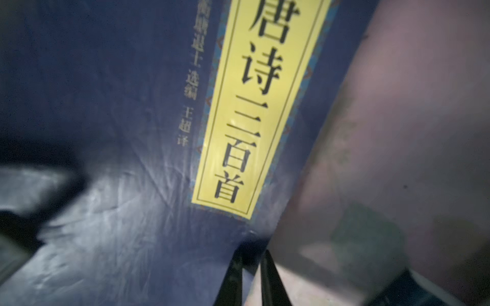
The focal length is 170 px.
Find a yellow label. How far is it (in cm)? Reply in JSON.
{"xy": [273, 29], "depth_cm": 5.3}
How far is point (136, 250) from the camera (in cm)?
8.8
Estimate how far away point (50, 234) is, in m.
0.080
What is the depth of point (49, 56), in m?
0.058
